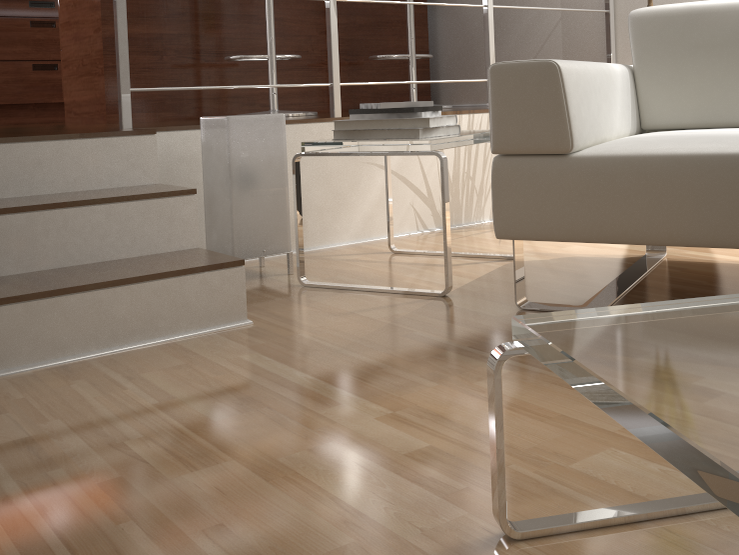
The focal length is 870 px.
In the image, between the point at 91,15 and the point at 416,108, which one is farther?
the point at 91,15

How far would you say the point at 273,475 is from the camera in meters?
1.27

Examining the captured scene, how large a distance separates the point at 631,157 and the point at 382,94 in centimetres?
305

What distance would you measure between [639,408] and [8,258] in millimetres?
1647

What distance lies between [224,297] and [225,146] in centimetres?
60

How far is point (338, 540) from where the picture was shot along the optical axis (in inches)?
42.5

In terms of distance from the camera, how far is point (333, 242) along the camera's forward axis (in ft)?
10.2

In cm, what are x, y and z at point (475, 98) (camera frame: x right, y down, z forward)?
(58, -97, 467)

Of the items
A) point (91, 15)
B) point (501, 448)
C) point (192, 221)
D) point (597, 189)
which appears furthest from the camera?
point (91, 15)

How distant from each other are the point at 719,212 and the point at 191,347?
1.12 meters

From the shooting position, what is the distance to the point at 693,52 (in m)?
2.22

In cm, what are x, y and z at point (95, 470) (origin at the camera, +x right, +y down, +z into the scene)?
(-39, 27, 132)

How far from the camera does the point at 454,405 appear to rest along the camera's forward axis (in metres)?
1.49

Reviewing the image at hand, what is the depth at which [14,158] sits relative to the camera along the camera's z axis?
7.26ft

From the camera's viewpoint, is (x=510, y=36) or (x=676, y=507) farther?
(x=510, y=36)

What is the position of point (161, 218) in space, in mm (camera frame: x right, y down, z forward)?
(-515, -148, 2198)

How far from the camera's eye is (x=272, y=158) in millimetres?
2551

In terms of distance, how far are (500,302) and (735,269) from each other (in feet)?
2.39

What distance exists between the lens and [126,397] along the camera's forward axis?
1625 mm

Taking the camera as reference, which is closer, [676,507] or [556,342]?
[556,342]

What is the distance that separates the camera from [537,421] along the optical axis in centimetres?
140

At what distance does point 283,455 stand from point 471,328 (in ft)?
2.38

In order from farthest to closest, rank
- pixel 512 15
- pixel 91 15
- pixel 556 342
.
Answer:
pixel 512 15 > pixel 91 15 > pixel 556 342
